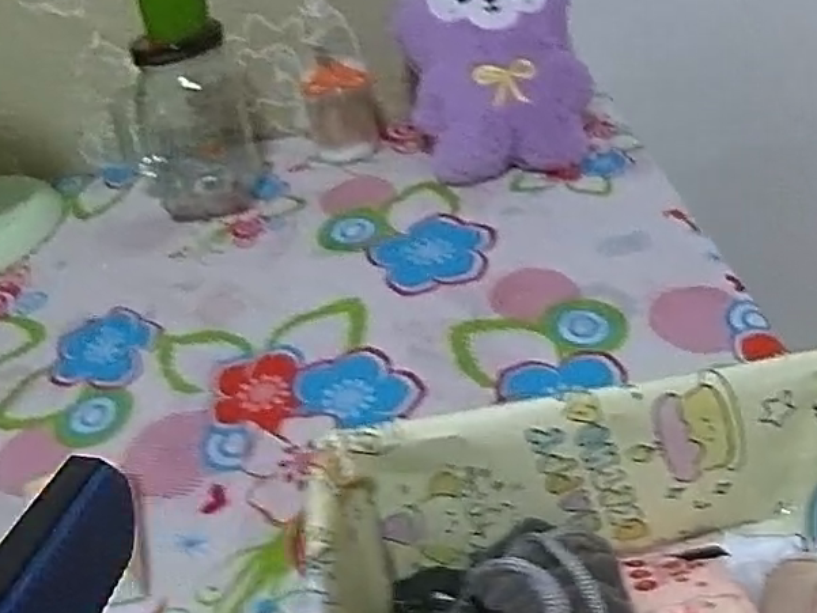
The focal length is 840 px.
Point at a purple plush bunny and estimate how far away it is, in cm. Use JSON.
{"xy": [495, 44], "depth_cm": 61.1}
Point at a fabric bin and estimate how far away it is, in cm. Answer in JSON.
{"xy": [590, 424], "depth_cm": 27.5}
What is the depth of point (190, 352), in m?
0.48
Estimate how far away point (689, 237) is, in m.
0.54
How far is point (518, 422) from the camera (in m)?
0.27
